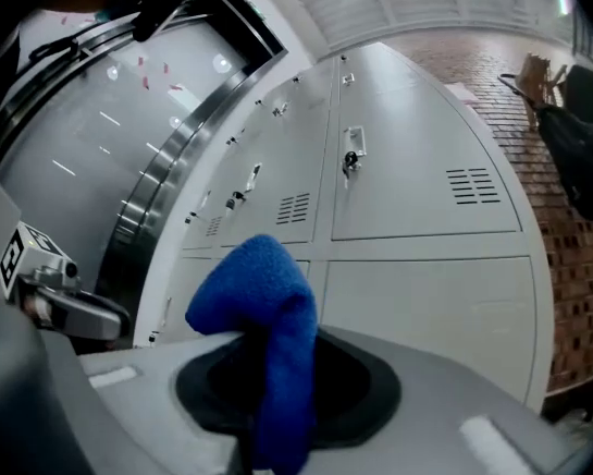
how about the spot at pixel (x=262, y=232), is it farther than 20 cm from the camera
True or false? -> true
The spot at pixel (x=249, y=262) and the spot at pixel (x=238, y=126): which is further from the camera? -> the spot at pixel (x=238, y=126)
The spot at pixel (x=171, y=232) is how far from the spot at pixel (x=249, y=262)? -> 65.7 cm
